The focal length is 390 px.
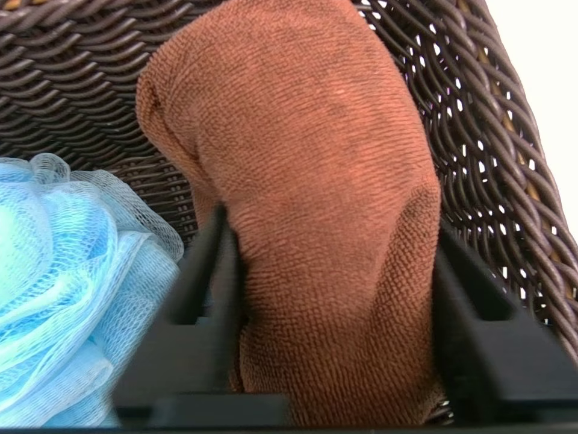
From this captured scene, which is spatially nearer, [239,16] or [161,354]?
[161,354]

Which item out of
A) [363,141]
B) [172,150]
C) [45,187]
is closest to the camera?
[363,141]

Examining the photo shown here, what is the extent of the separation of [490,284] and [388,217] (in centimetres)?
2.9

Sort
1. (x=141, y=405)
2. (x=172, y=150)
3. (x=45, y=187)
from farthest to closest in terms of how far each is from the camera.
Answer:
(x=45, y=187) > (x=172, y=150) > (x=141, y=405)

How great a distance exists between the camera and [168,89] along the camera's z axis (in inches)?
4.23

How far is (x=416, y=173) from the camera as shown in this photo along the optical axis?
10.0 centimetres

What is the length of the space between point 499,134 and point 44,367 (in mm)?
152

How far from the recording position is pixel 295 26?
102 millimetres

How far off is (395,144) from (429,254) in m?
0.029

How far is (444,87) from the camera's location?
144mm

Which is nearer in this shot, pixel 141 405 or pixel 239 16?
pixel 141 405

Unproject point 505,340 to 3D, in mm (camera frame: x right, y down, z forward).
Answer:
(45, 26, 80)

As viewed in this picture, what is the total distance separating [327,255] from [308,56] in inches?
2.00

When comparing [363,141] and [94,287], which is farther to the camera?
[94,287]

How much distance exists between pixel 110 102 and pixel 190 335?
5.38 inches

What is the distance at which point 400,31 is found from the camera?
15.4 cm

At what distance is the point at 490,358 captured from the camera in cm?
7.6

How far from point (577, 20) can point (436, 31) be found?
0.626 feet

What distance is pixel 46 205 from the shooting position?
0.126 metres

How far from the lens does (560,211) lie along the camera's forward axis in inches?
4.83

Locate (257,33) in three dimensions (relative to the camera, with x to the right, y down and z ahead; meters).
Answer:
(-0.008, -0.048, 0.101)

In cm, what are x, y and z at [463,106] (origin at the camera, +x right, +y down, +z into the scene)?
(6.2, -3.9, 13.7)

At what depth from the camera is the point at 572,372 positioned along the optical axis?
0.073 meters
